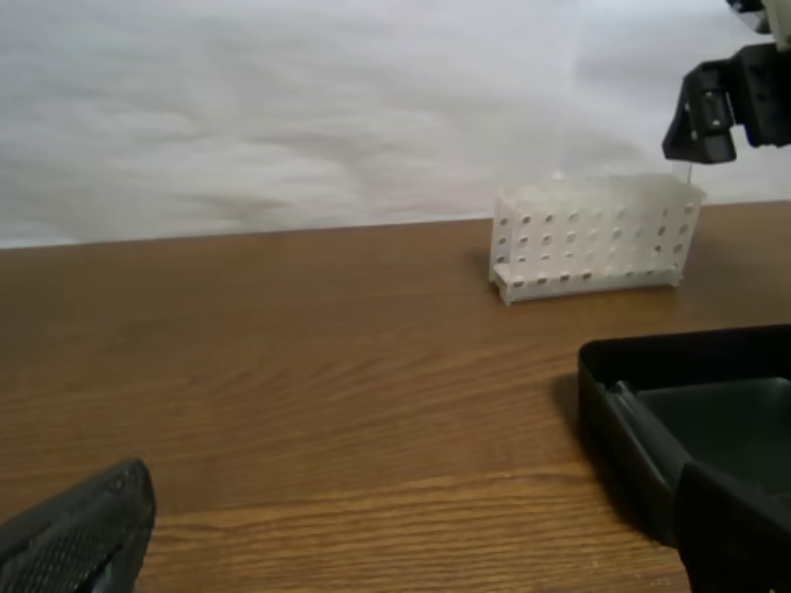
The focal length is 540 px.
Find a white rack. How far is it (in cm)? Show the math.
Pixel: (594, 233)
Edges: (491, 247), (696, 223)
Size in the image = sqrt((696 - 491)^2 + (247 - 223)^2) = 206 px
Physical size: about 18.4 cm
Depth = focal length * physical size / size in the image = 540 * 18.4 / 206 = 48.2 cm
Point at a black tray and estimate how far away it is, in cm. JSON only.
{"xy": [758, 402], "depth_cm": 36.5}
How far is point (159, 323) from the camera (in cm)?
45.7
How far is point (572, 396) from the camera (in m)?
0.375
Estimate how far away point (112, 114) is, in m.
0.536
